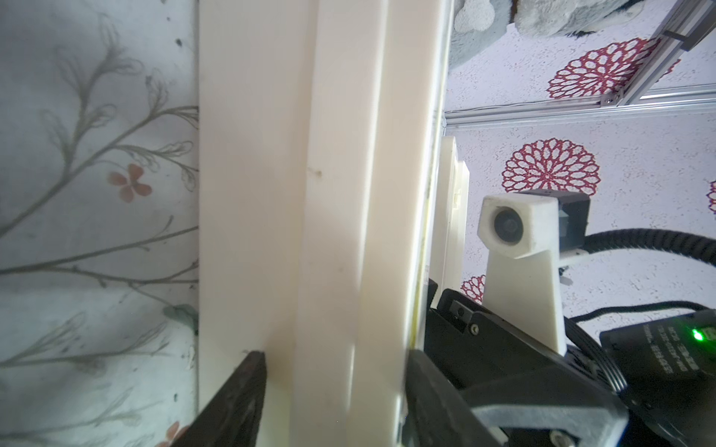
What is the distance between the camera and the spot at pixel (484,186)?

~76.9 cm.

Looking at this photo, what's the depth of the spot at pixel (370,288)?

~7.5 cm.

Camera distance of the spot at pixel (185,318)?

~10.7 cm.

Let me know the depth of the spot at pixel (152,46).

~8.6 cm.

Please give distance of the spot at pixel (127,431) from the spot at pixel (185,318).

~3.9 cm.

